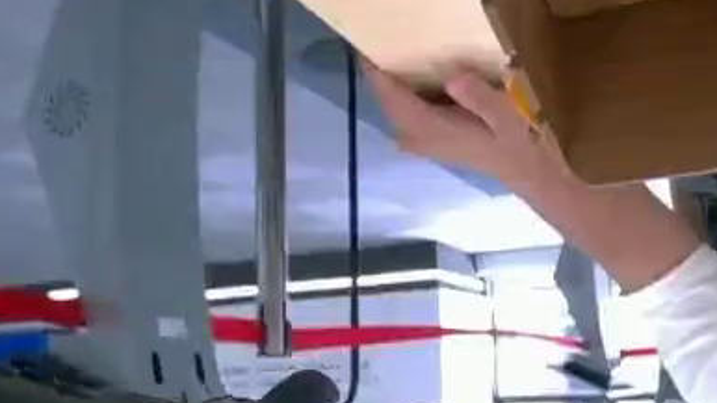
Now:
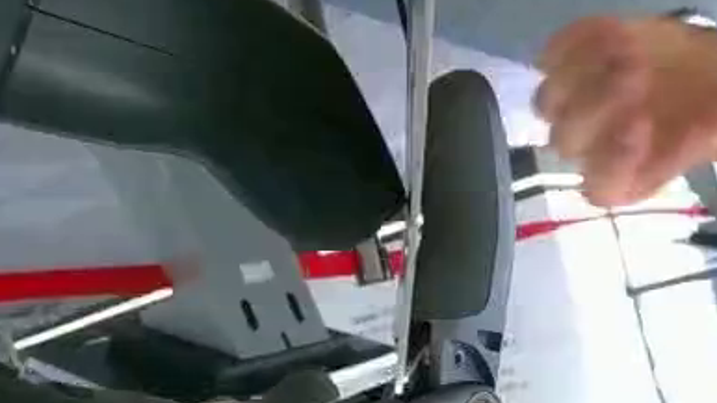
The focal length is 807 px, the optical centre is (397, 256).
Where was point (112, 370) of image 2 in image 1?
hidden
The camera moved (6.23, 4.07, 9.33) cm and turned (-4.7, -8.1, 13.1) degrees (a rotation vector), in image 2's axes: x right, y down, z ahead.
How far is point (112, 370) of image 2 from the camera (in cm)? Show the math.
Same point in image 1: hidden, so can't triangulate
Estimated depth ~ 122.9 cm
